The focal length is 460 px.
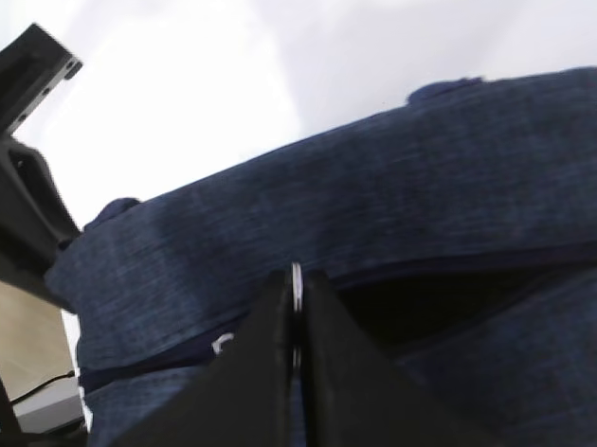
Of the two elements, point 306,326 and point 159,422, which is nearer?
point 159,422

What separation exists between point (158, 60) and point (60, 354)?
1.330 m

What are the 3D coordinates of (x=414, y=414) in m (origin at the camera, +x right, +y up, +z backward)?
(0.015, -0.025, -0.063)

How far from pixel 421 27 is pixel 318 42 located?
3.27 inches

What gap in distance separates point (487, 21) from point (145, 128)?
0.991ft

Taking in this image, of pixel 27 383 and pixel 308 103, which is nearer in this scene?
pixel 308 103

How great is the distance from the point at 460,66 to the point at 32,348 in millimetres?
1622

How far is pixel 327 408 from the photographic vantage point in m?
0.065

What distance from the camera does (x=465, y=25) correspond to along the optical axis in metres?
0.340

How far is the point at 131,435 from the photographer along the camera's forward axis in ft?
0.194

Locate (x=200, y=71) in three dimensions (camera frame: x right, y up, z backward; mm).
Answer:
(-90, 140, -423)

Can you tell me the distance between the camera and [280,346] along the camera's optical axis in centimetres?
8.4

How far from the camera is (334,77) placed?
0.370 metres

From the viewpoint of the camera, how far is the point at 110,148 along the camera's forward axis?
44.4cm

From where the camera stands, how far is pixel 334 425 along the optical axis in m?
0.061

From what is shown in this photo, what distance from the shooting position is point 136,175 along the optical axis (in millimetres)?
423

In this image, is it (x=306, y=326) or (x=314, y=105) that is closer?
(x=306, y=326)

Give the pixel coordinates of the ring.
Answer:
[296, 280]
